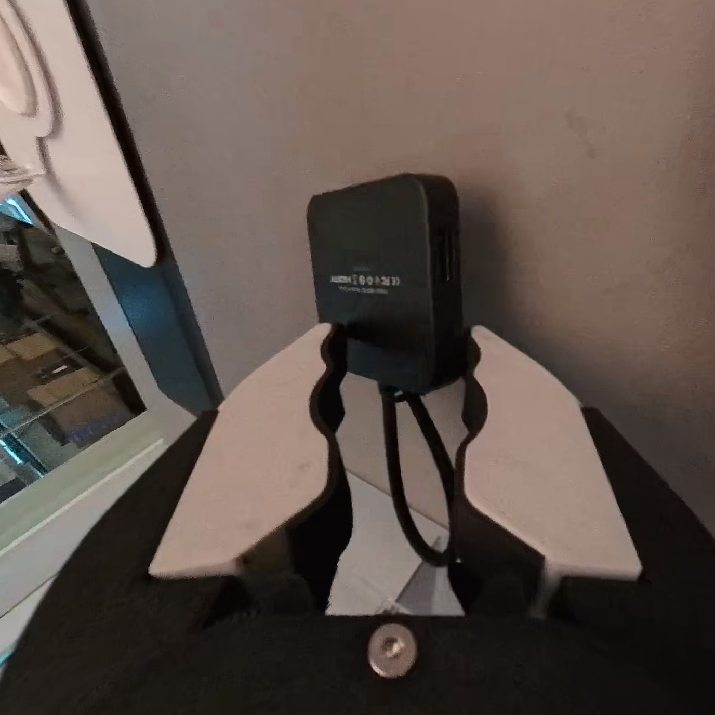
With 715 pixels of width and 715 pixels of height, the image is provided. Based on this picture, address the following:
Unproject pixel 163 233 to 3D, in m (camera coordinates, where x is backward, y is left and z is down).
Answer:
(-0.265, 0.111, -0.073)

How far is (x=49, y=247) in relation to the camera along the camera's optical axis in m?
2.941

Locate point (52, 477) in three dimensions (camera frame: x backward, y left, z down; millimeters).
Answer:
(-2994, 1941, 787)

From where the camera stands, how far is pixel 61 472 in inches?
119.08

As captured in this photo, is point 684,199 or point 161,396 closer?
point 684,199

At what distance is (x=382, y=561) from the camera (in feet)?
0.737

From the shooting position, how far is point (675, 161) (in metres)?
0.088

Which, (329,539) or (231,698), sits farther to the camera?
(329,539)

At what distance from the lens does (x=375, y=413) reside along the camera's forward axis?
0.729ft

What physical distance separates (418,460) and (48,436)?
390.2cm

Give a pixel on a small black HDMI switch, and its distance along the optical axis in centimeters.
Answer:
[385,259], 11.9 centimeters

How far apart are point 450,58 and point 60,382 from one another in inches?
152.45

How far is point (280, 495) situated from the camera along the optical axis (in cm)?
7.4

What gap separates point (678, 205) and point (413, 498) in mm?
200

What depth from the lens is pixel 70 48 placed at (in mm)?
214

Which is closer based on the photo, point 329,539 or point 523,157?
point 329,539

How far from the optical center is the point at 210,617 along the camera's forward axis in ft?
0.193

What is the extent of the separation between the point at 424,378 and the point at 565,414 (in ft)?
0.136
